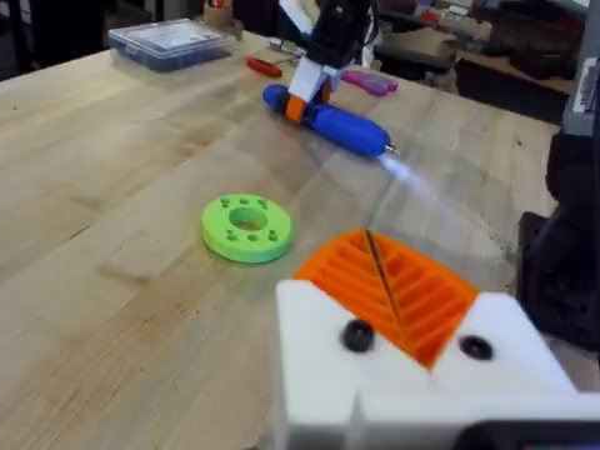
<question>What depth does the camera see the spot at (28, 350) at?
1: 108cm
2: 57cm
3: 16cm
4: 30cm</question>
<answer>4</answer>
<question>Checking: how far is the spot at (591, 355) from my camera right now?
1: 41cm
2: 76cm</question>
<answer>1</answer>
<question>depth of the spot at (461, 189)
1: 62cm
2: 39cm</question>
<answer>1</answer>
<question>Determine the distance from the spot at (461, 189) to the spot at (28, 350).
1: 282cm
2: 92cm
3: 161cm
4: 53cm</question>
<answer>4</answer>
<question>Give the depth of the spot at (481, 226) relative to the camera.
1: 55cm
2: 38cm
3: 79cm
4: 27cm</question>
<answer>1</answer>
<question>What is the distance between the camera and the spot at (590, 179)?
1: 24cm
2: 70cm
3: 14cm
4: 41cm</question>
<answer>4</answer>
<question>How far apart, point to point, are the spot at (591, 355) and the spot at (189, 76)?
1: 171cm
2: 65cm
3: 105cm</question>
<answer>2</answer>
